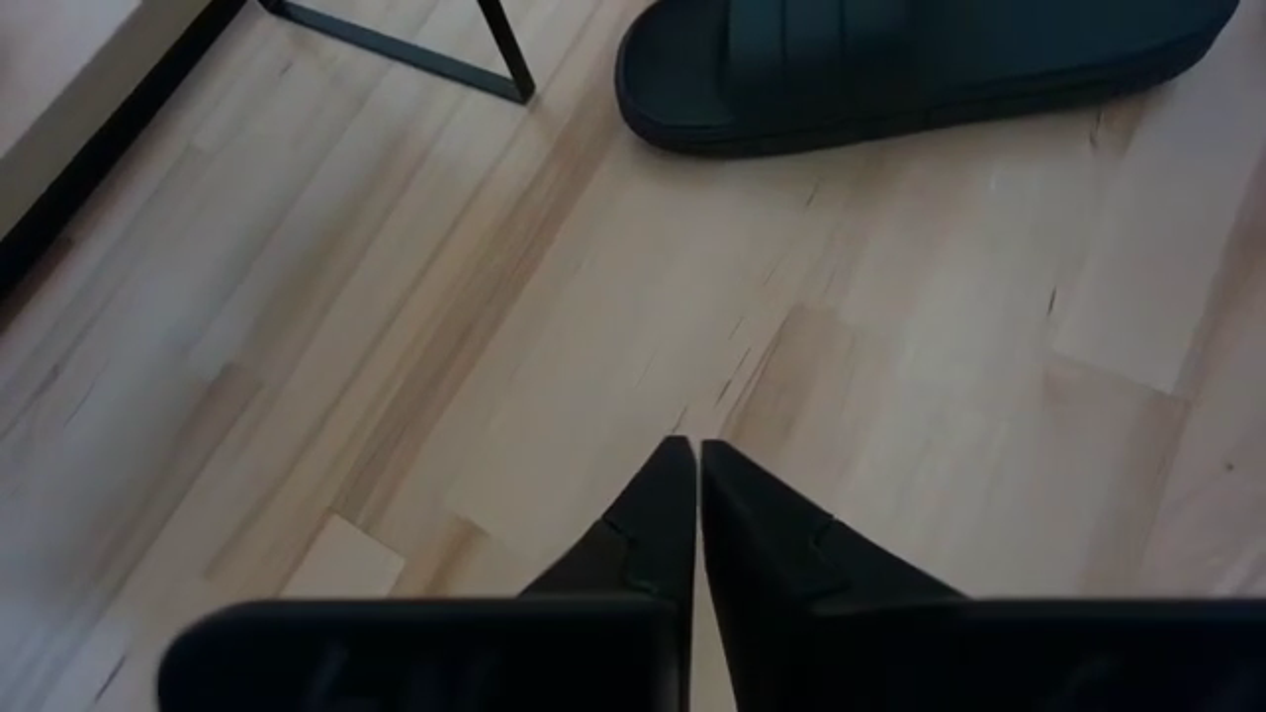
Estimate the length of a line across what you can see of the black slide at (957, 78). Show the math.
Real size ≈ 22.9 cm
Opposite edges: (616, 78), (1170, 78)
Apparent size = 1170 − 616 = 554 px
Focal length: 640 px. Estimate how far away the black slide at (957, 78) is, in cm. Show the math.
Distance = focal length × real size ÷ apparent size = 640 × 22.9 ÷ 554 = 26.5 cm
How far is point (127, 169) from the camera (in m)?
0.37
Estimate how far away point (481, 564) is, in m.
0.25
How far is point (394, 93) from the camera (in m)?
0.35
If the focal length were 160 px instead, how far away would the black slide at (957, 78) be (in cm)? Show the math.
Distance = focal length × real size ÷ apparent size = 160 × 22.9 ÷ 554 = 6.6 cm
